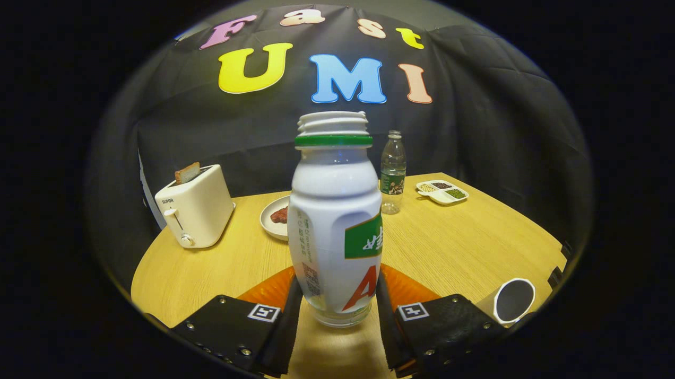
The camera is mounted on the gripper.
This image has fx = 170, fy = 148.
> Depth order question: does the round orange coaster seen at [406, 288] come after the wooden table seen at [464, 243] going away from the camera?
No
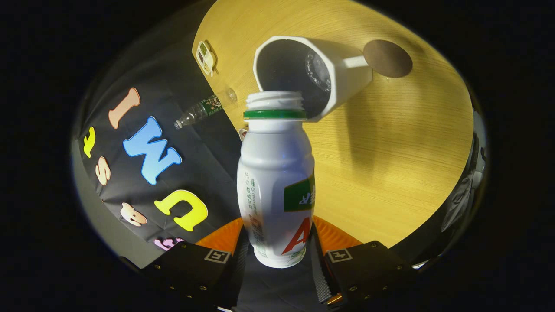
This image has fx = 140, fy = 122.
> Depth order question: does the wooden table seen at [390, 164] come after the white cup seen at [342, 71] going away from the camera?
Yes
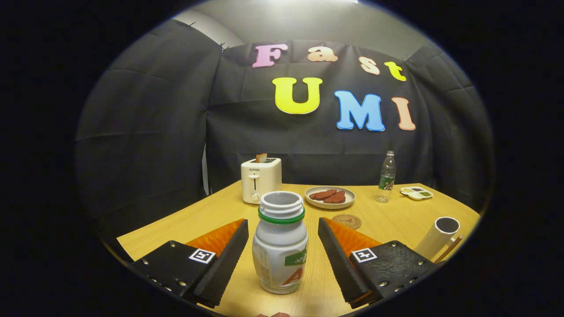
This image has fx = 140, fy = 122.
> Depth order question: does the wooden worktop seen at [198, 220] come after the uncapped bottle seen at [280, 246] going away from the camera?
Yes
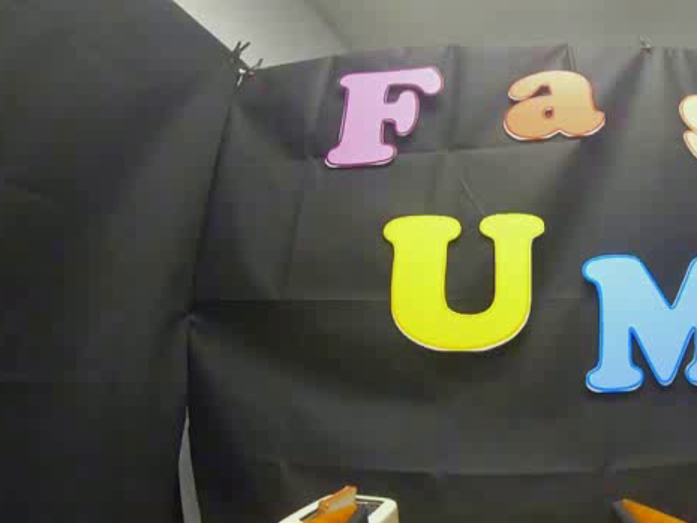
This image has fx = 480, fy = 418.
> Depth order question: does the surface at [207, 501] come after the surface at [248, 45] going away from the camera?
No
